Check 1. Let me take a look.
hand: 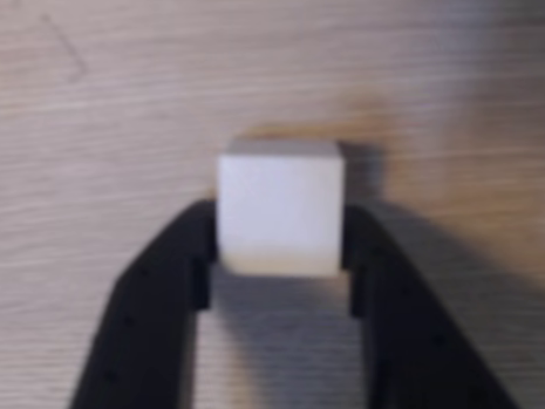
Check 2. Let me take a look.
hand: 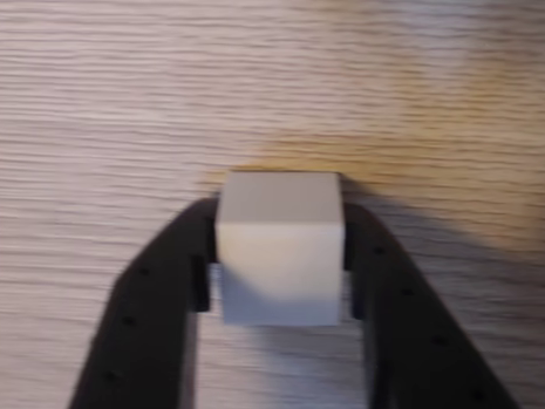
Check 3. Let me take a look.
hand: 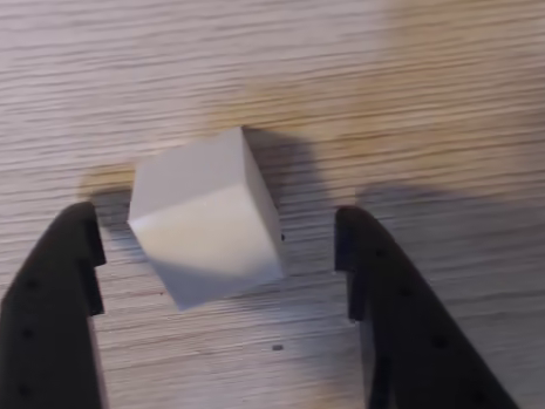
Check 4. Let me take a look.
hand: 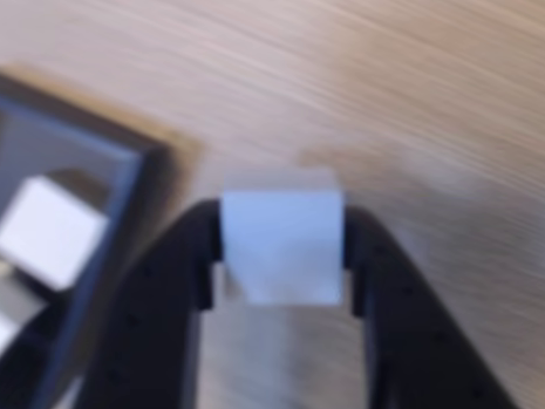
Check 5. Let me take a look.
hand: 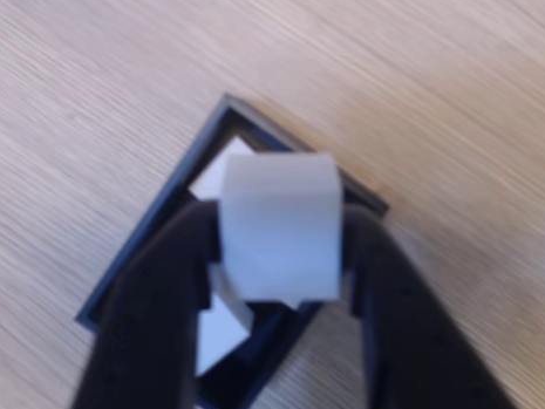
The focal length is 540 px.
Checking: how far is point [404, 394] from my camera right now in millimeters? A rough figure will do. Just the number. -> 75
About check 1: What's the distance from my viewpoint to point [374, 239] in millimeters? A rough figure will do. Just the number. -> 114
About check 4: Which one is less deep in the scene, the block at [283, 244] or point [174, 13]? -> block at [283, 244]
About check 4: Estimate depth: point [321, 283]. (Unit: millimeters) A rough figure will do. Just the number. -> 124
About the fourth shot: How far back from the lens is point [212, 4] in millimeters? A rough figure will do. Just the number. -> 151
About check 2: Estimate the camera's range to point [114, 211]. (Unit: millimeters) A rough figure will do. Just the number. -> 139
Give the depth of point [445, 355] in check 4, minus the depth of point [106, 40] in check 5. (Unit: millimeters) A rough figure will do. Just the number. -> -92
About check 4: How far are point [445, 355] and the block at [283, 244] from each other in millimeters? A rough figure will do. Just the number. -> 50
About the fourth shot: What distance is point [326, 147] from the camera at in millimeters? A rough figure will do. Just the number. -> 155
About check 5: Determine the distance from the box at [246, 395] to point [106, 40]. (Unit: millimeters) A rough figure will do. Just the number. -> 130
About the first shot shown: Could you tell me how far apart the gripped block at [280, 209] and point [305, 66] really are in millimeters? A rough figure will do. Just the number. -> 38
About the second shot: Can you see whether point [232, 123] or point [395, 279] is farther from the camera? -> point [232, 123]
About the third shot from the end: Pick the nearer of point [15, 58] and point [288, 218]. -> point [15, 58]
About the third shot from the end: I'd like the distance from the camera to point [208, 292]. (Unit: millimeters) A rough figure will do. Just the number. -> 115
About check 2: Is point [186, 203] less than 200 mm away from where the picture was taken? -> yes
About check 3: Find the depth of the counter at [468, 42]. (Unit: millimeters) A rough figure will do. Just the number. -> 119
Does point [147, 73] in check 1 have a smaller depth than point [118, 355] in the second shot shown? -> no
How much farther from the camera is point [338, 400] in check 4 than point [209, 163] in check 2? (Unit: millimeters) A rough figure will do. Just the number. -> 36
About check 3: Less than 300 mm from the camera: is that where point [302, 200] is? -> yes
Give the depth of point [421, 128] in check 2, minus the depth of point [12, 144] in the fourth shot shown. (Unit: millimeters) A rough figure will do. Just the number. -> -38
